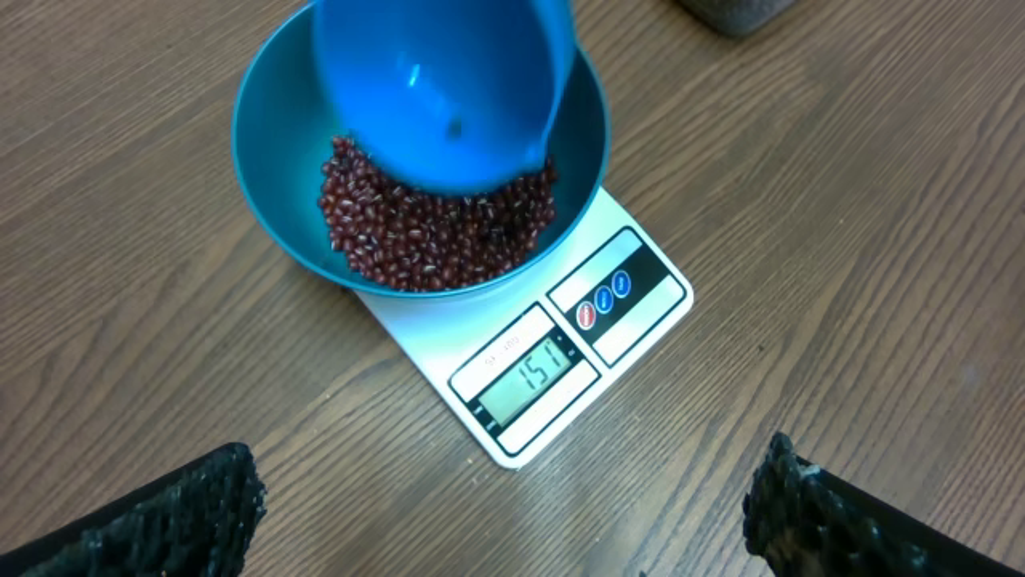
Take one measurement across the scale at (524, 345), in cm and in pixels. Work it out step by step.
Physical size ≈ 15.2 cm
Opposite edges: (433, 385), (633, 220)
Apparent size = √((633 − 433)² + (385 − 220)²) = 259 px
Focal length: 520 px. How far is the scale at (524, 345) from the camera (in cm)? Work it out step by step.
Depth = focal length × physical size ÷ apparent size = 520 × 15.2 ÷ 259 = 30.5 cm
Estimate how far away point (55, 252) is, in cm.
30.8
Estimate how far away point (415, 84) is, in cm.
18.4
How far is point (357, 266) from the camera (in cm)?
26.4
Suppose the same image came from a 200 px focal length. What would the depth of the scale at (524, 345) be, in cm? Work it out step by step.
Depth = focal length × physical size ÷ apparent size = 200 × 15.2 ÷ 259 = 11.7 cm
